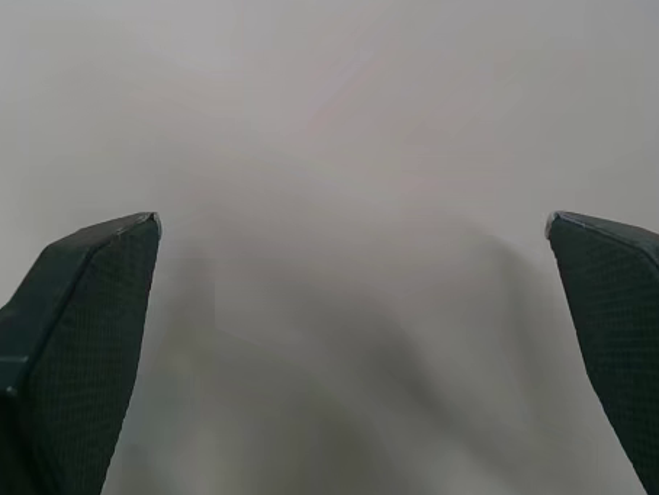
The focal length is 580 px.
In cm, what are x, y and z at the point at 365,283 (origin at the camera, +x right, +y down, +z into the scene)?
(0.7, 0.8, 12.3)

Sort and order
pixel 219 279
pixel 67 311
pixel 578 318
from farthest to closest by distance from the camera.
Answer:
pixel 219 279 > pixel 578 318 > pixel 67 311

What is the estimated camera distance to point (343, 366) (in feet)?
0.37

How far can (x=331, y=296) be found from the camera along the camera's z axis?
12.2 centimetres

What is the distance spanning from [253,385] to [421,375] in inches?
1.27

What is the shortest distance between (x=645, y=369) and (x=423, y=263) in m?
0.06

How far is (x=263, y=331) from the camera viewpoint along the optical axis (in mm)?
117

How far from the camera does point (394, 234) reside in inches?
5.05

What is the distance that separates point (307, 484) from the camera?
10.4cm

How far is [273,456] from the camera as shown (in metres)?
0.10

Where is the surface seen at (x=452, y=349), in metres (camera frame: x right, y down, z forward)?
(0.024, 0.020, 0.114)

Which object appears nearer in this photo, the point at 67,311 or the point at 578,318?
the point at 67,311

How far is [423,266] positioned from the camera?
4.86 inches

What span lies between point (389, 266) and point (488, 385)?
0.03 metres

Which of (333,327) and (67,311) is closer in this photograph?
(67,311)

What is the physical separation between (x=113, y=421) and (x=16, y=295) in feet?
0.08

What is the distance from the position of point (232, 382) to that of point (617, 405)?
6.5cm

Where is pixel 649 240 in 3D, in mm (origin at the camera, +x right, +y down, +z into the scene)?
(43, -1, 78)

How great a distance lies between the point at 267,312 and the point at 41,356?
0.06 meters

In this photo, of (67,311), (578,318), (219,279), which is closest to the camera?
(67,311)

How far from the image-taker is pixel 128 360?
86 mm

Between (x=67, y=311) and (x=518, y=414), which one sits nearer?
(x=67, y=311)

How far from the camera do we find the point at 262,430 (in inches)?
4.20
